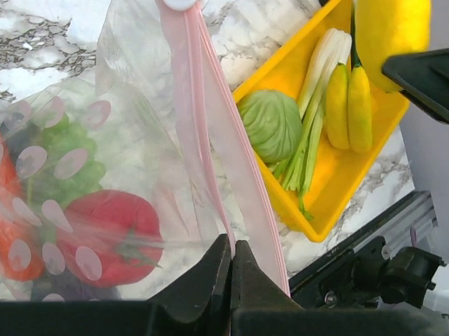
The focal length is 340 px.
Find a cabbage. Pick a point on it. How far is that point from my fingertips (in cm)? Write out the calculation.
Where the fingertips would meet: at (231, 247), depth: about 14.9 cm
Cabbage: at (270, 113), depth: about 42.1 cm
Forward = object depth - fingertip depth = 42.1 - 14.9 = 27.2 cm
Right of the fingertips: about 3.6 cm
Down from the fingertips: about -13.2 cm
Straight-line distance = sqrt(forward^2 + right^2 + down^2) = sqrt(27.2^2 + 3.6^2 + (-13.2)^2) = 30.4 cm
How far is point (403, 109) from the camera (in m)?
0.638
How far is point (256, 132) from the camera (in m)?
0.424
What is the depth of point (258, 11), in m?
0.522
